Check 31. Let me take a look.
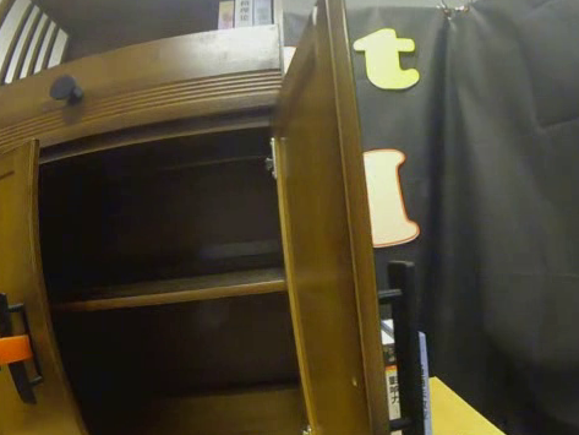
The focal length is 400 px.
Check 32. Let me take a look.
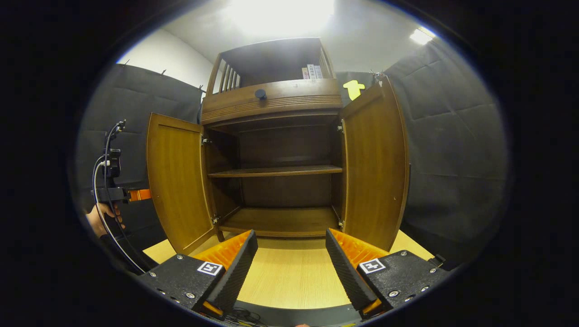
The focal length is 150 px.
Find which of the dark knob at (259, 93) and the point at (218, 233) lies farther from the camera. The point at (218, 233) is the more distant one.
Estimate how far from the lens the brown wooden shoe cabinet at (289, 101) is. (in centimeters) 44.2 centimetres from the camera.
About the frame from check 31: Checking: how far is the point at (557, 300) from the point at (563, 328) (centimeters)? I get 6.9 centimetres.
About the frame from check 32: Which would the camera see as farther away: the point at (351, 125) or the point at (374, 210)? Probably the point at (351, 125).
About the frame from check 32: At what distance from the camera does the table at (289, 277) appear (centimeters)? Roughly 35.9 centimetres.
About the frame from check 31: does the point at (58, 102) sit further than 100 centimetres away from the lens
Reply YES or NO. NO
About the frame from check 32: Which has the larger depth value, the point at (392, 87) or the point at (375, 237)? The point at (375, 237) lies farther out.
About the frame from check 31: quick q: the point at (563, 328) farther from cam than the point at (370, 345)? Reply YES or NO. YES
